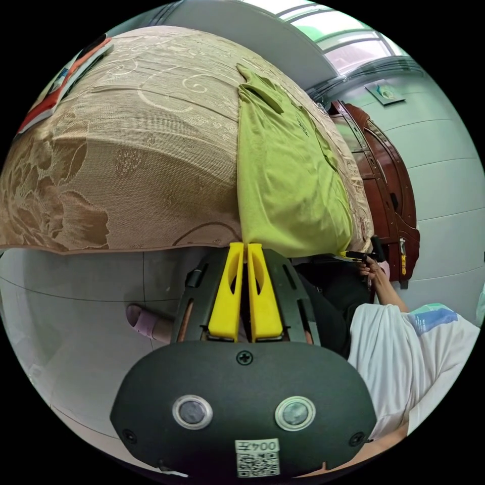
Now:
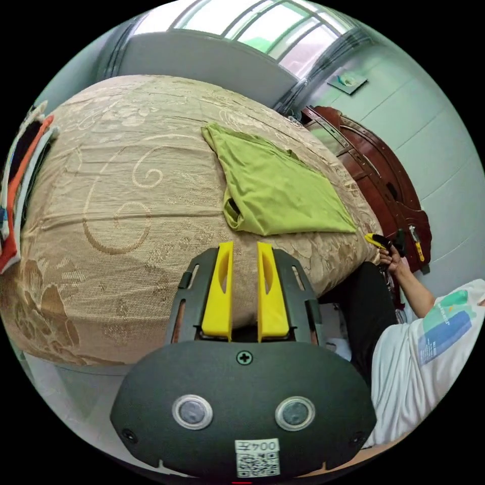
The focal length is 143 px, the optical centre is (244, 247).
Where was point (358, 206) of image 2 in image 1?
[358, 201]
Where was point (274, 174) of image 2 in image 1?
[292, 129]
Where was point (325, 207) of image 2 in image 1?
[329, 176]
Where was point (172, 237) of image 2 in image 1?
[207, 120]
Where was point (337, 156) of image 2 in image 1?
[352, 152]
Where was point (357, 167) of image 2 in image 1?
[368, 169]
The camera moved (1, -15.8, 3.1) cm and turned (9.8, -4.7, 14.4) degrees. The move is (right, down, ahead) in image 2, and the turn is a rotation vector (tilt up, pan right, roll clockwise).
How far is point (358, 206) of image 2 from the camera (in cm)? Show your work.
In image 1: (358, 201)
Lens distortion: too large to triangulate
Depth ≈ 106.6 cm
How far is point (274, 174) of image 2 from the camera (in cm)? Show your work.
In image 1: (292, 129)
Lens distortion: too large to triangulate
Depth ≈ 43.6 cm
